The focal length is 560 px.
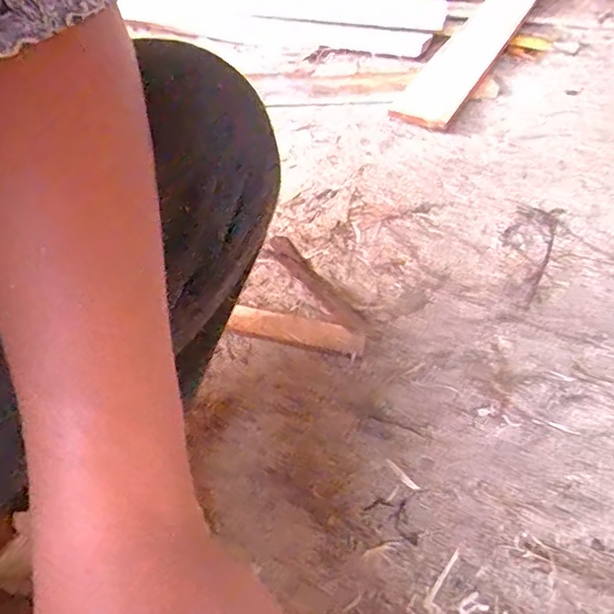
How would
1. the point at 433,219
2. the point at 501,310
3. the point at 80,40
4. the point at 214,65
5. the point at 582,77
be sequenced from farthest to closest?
the point at 582,77
the point at 433,219
the point at 501,310
the point at 214,65
the point at 80,40

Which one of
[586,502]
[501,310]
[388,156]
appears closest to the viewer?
[586,502]

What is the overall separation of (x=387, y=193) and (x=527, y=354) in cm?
36.2

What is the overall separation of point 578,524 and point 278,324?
405 mm

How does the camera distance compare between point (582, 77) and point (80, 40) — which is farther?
point (582, 77)

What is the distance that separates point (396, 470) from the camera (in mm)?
590

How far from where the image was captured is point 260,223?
0.350m

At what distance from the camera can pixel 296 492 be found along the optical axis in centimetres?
57.9

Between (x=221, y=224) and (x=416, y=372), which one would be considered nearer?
(x=221, y=224)

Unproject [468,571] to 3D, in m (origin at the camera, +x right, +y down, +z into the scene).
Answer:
(0.146, 0.240, 0.510)

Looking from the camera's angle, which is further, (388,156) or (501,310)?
(388,156)

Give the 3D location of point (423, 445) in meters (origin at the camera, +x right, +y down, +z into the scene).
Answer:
(0.128, 0.152, 0.619)

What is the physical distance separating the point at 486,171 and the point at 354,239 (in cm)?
32.8

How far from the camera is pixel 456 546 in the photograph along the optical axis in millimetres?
528

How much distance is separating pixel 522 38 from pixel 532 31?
94 millimetres

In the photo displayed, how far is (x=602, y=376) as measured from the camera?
70.0 cm

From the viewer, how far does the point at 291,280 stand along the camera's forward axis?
0.824 m

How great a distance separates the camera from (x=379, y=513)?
0.557m

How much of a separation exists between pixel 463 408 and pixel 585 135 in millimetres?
743

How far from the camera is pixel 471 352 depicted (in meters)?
0.746

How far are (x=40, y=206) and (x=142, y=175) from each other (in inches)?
1.68

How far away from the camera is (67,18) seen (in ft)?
0.691

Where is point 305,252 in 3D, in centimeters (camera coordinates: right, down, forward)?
(-0.2, -8.5, 87.2)
